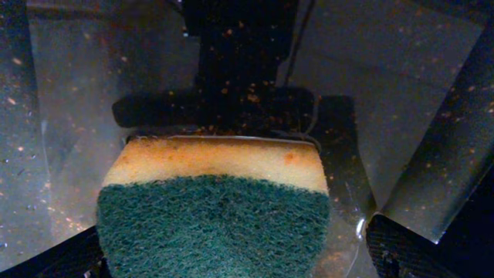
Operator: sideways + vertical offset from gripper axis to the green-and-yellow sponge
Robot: Left by 0.7cm, then up by 3.0cm
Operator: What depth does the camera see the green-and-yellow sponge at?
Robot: 6.2cm
